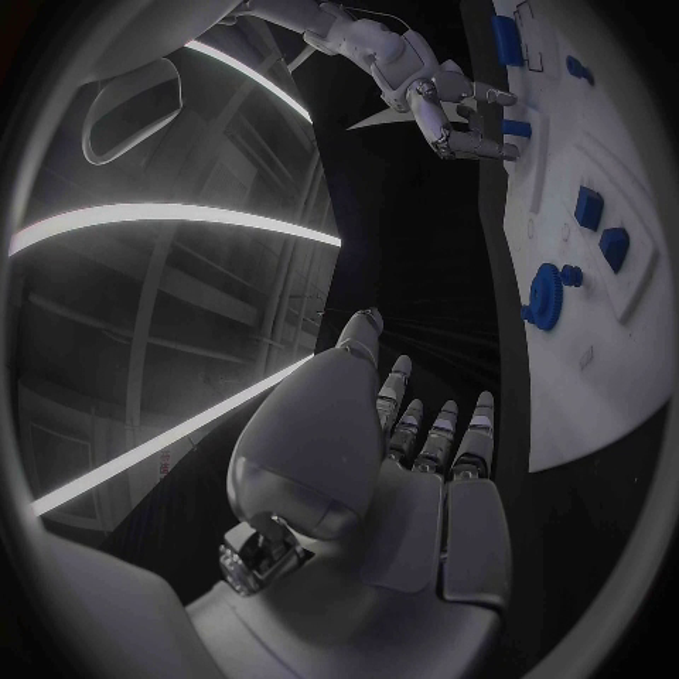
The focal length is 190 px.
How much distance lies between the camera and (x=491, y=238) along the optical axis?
40.8 centimetres

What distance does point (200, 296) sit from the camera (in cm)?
168.9

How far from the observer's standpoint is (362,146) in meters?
1.193

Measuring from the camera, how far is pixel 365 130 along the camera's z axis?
1.108 m

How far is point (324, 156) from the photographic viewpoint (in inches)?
55.21

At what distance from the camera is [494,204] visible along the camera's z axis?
13.92 inches

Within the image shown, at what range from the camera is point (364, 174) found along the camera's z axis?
4.370 ft

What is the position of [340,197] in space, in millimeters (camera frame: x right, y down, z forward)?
(-23, -1083, 1596)

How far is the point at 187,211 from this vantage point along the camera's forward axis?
1002 mm

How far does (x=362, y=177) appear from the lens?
53.35 inches
